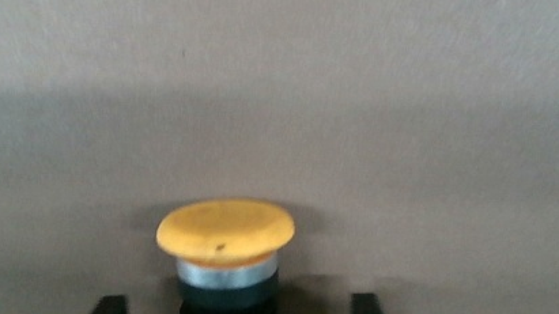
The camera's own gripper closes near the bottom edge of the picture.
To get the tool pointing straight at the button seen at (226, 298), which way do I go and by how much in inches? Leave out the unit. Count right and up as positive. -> [-0.1, 0.6]
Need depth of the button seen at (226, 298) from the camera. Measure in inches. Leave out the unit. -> 5.6
